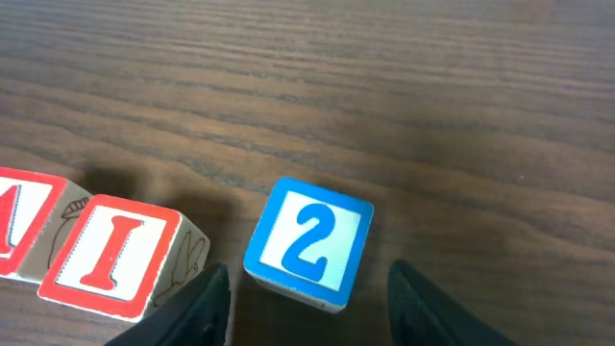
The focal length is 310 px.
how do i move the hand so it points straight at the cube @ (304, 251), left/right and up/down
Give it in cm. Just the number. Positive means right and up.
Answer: [0.0, 1.6]
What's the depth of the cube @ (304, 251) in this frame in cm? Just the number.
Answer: 8.5
